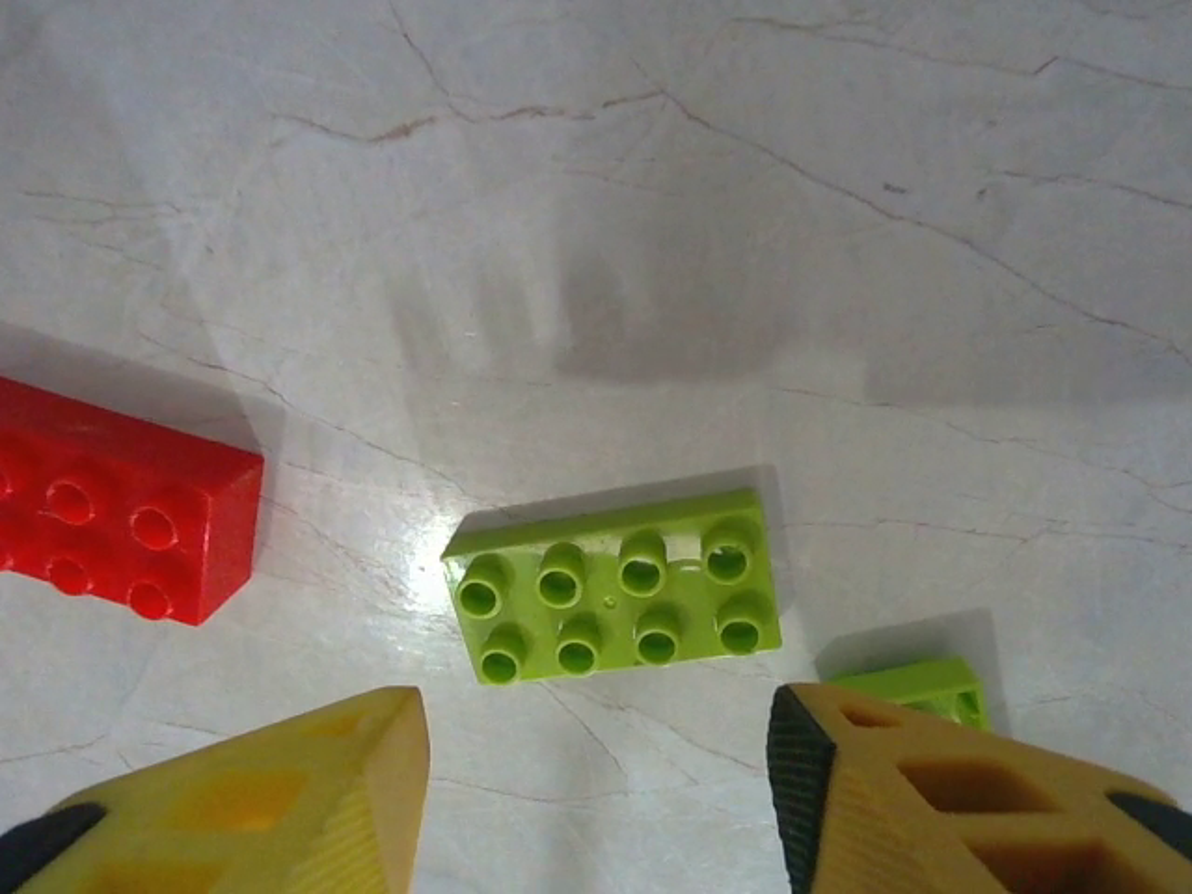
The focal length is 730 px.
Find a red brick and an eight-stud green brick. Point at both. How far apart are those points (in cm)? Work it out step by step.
Red brick: pixel (121, 500), depth ≈ 13.7 cm
Eight-stud green brick: pixel (615, 587), depth ≈ 14.3 cm
Gap across the image ≈ 9.5 cm
Depth gap = 14.3 - 13.7 = 0.6 cm
Total distance = sqrt(gap across the image^2 + depth gap^2) = sqrt(9.5^2 + 0.6^2) = 9.5 cm
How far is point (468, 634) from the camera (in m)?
0.149
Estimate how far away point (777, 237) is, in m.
0.128
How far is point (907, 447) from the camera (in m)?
0.138
